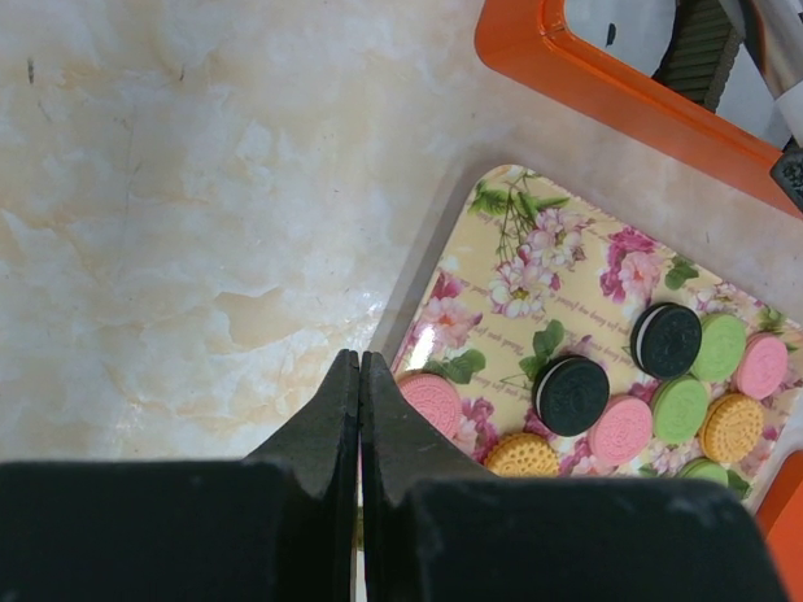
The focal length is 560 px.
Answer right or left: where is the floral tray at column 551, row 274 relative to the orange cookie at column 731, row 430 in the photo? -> left
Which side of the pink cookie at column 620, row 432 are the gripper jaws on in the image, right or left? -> left
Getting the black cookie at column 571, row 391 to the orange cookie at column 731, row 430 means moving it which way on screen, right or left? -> right
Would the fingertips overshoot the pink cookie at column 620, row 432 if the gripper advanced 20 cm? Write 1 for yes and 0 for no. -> 1
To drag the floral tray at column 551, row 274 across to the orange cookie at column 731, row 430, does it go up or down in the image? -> down
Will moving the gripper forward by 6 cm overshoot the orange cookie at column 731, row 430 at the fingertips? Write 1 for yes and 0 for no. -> 0
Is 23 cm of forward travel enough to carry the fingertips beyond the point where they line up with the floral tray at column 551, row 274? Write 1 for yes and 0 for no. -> 1
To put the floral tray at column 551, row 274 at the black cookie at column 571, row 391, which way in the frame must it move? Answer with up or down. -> down
